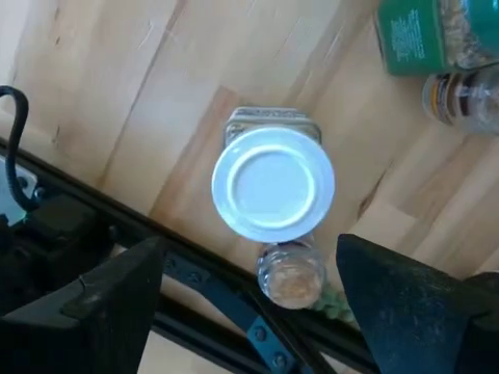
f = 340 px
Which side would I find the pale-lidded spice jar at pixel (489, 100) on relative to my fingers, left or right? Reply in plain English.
For alignment with the pale-lidded spice jar at pixel (489, 100), the direction of travel is right.
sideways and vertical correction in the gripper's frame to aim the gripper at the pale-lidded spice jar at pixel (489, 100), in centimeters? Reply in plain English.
The alignment correction needed for the pale-lidded spice jar at pixel (489, 100) in the end effector's frame is 11 cm right and 4 cm up.
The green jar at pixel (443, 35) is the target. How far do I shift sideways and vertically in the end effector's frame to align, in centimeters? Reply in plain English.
Aligning the claw with the green jar at pixel (443, 35) in the gripper's own frame takes 8 cm right and 7 cm up.
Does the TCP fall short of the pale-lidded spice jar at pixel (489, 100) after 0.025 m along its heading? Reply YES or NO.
YES
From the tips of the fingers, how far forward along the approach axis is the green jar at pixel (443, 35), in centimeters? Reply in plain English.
The green jar at pixel (443, 35) lies ahead of the gripper tips, along the gripper axis, by 6 cm.
